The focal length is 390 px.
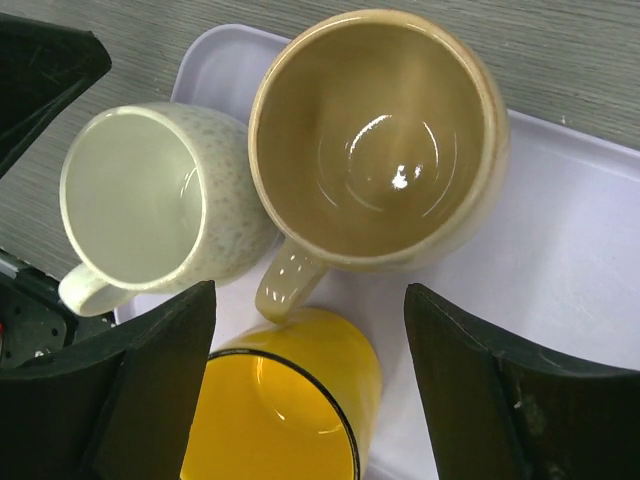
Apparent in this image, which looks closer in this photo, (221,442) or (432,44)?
(432,44)

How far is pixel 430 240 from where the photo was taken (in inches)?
5.10

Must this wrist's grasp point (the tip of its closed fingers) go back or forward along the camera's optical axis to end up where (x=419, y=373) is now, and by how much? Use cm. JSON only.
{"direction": "back", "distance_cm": 2.0}

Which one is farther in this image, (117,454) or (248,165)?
(248,165)

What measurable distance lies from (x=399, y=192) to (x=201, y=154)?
9.6cm

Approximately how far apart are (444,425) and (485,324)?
3.0cm

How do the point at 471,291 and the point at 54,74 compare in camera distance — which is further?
the point at 471,291

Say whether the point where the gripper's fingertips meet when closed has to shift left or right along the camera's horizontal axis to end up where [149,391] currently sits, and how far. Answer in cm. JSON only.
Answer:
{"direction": "left", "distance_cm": 3.6}

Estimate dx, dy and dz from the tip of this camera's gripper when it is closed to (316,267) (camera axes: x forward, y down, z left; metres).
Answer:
(0.009, -0.009, -0.003)

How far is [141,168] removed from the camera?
19.8 centimetres

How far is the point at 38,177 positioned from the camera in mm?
299

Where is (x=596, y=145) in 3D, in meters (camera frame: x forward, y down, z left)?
(0.186, -0.047, -0.135)

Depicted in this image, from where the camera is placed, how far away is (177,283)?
167 mm

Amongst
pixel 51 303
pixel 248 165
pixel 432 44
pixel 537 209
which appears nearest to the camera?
pixel 432 44

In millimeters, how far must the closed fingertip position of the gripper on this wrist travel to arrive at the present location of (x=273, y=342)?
32

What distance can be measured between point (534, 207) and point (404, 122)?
7.9 cm

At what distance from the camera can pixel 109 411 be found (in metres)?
0.073

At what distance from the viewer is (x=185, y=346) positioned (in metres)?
0.115

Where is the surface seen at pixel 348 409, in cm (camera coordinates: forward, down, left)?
(15.2, 6.4, -1.3)

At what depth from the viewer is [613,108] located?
184 mm

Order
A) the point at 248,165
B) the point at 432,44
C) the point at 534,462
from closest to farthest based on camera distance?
the point at 534,462 → the point at 432,44 → the point at 248,165

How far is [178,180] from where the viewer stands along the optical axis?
217 millimetres

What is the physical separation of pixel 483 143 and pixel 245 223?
0.101 meters

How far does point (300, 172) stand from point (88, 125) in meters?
0.095

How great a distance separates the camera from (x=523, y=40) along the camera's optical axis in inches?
7.60

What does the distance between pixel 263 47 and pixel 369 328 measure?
176 millimetres

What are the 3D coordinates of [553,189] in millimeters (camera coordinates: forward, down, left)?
(193, -27, -118)
